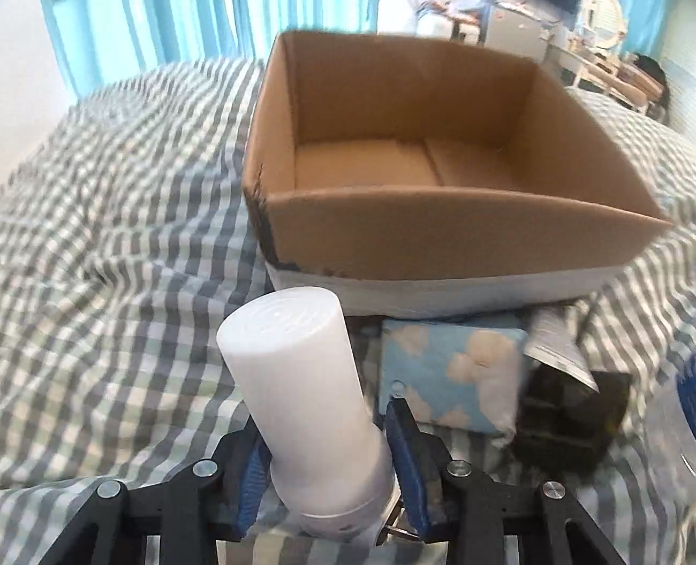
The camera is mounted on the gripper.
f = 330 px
Is it more than 5 inches from the camera to the spot at (64, 205)? (yes/no) -> Yes
At what distance from the camera does the spot at (190, 291) appear? -> 6.8 inches
How far back from the lens is the spot at (490, 506)? -> 2.2 inches
From this vantage point, how far off is the spot at (345, 182)? -> 9.7 inches
How far into the scene is the spot at (370, 45), counting from the camera? -> 7.8 inches
Next: the spot at (370, 116) or the spot at (287, 236), which is closer to the camera? -> The spot at (287, 236)
how far between the spot at (490, 506) and the spot at (370, 116) -> 11.0 inches
